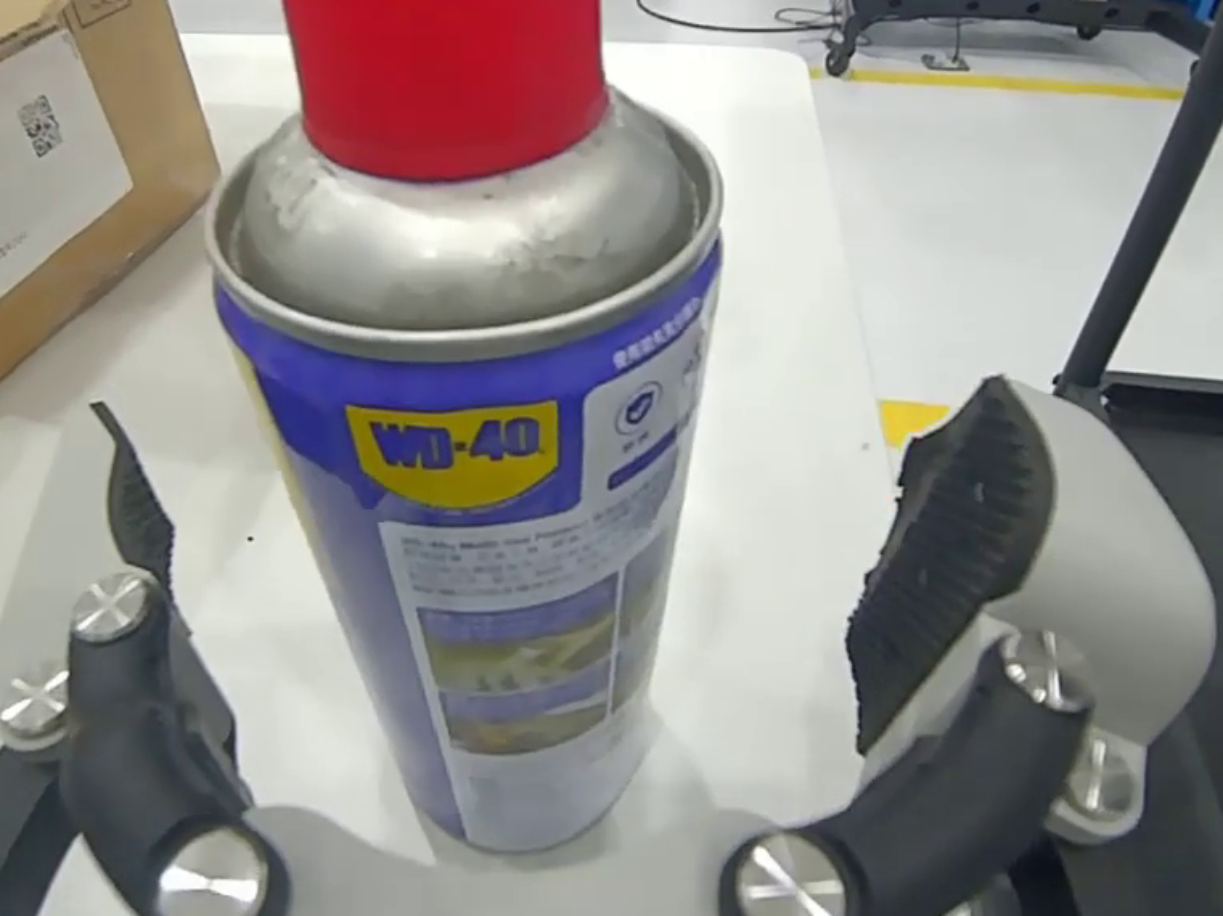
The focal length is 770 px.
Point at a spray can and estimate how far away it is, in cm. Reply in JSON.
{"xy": [468, 267], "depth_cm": 7.7}
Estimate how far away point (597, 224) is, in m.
0.080
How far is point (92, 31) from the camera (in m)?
0.318
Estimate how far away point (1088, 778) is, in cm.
7.1
